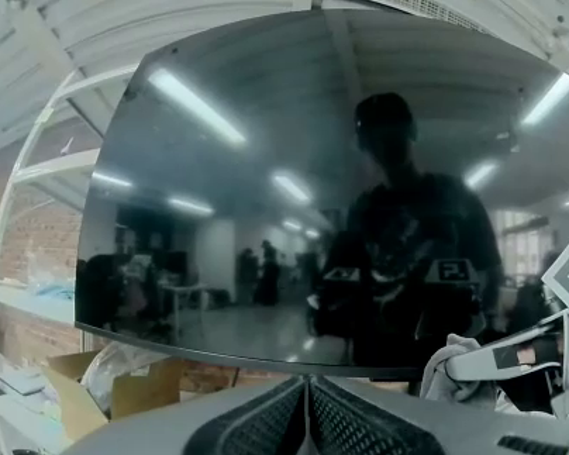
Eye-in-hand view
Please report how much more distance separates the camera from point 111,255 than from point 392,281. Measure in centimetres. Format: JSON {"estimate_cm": 12}
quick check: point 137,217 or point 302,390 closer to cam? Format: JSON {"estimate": "point 302,390"}
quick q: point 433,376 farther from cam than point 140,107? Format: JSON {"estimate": false}
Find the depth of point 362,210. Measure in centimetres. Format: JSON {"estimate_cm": 25}
